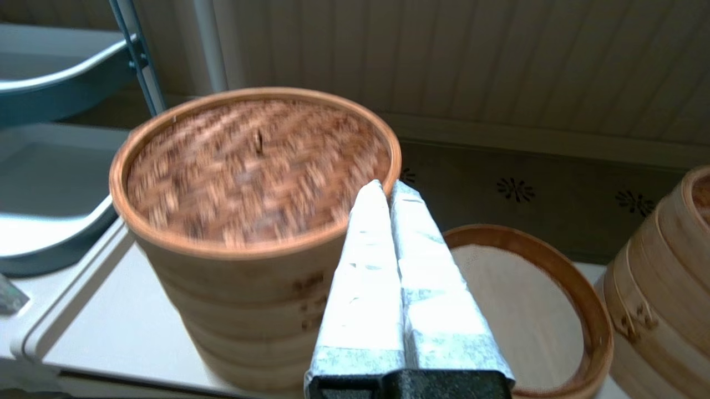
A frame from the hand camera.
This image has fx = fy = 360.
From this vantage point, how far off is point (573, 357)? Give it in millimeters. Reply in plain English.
Point (573, 357) lies at roughly 453 millimeters from the camera.
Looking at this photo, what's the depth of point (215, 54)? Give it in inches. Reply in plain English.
Along the camera's viewing axis, point (215, 54) is 27.8 inches out.
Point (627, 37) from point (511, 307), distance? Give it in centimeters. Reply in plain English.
The segment joining point (627, 37) and point (511, 307) has a length of 53.1 centimeters.
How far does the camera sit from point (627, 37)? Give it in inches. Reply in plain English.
Relative to the camera, point (627, 37) sits at a depth of 24.8 inches.
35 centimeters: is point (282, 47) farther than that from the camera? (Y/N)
Y
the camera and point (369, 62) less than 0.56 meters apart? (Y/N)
N
